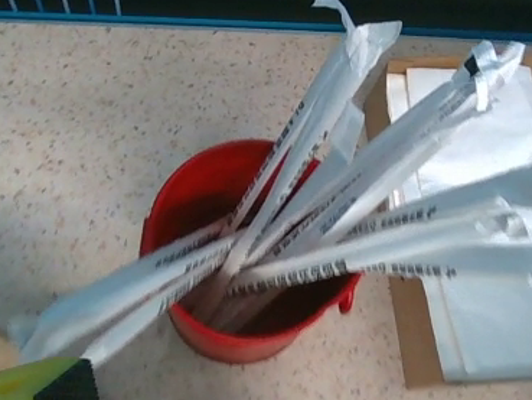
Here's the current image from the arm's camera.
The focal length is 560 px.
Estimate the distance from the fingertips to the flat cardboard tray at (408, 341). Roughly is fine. The flat cardboard tray at (408, 341) sits 0.26 m from the gripper's fingertips.
